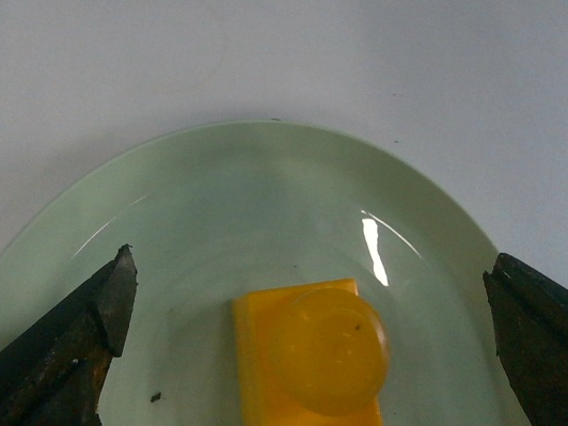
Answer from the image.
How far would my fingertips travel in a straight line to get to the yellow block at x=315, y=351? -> 1.7 centimetres
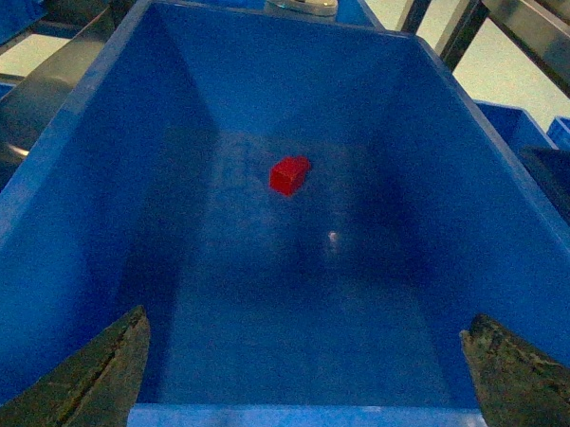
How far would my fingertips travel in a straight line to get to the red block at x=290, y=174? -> 39.2 centimetres
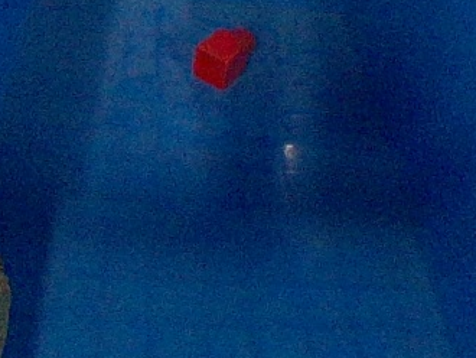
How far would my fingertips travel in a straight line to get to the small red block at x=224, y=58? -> 39.1 centimetres
